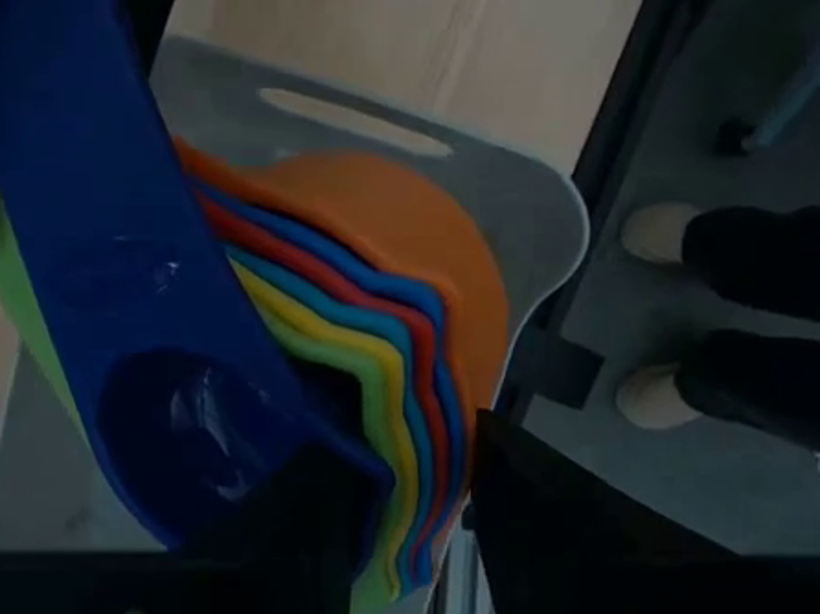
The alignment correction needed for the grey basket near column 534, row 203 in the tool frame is 42 mm right and 32 mm up.
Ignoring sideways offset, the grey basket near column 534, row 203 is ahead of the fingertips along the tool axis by 90 mm.
